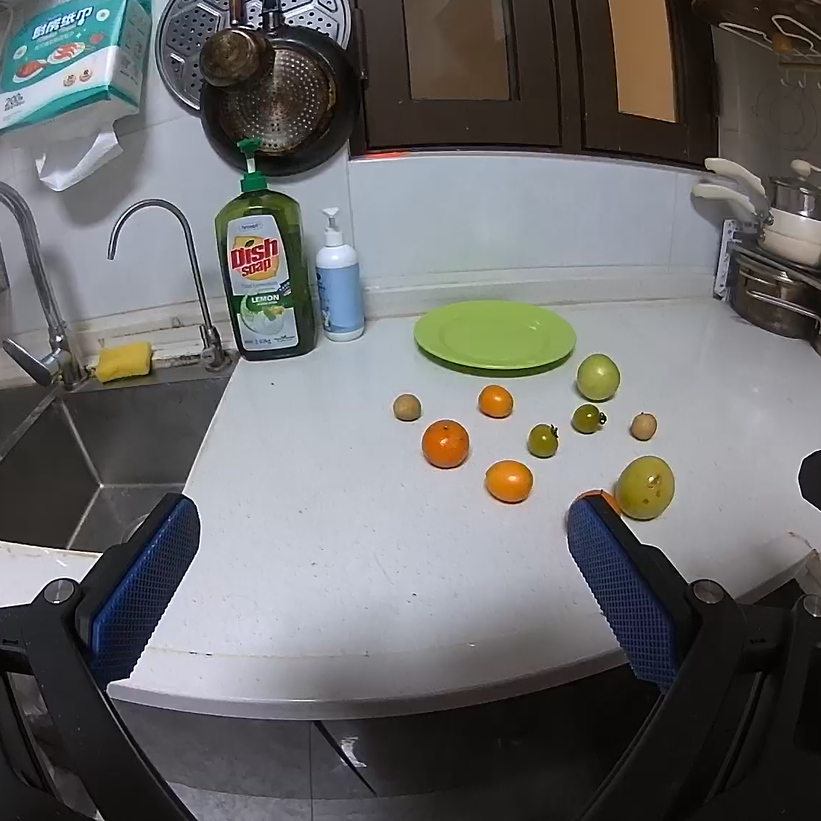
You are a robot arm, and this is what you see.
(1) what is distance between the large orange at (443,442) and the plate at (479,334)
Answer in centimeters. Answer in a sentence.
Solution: The estimated distance from the plate at (479,334) to the large orange at (443,442) is 28.1 centimetres.
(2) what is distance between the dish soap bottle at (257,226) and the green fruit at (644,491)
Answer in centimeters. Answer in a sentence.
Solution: The estimated distance from the green fruit at (644,491) to the dish soap bottle at (257,226) is 49.3 centimetres.
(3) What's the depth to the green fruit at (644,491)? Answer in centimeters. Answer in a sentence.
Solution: From the lens, the green fruit at (644,491) is about 28.1 centimetres away.
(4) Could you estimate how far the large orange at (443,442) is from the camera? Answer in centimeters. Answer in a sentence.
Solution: The estimated depth of the large orange at (443,442) from the camera is 36.9 centimetres.
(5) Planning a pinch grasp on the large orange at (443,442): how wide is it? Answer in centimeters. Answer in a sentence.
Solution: The physical width of the large orange at (443,442) comes out to 4.0 centimetres.
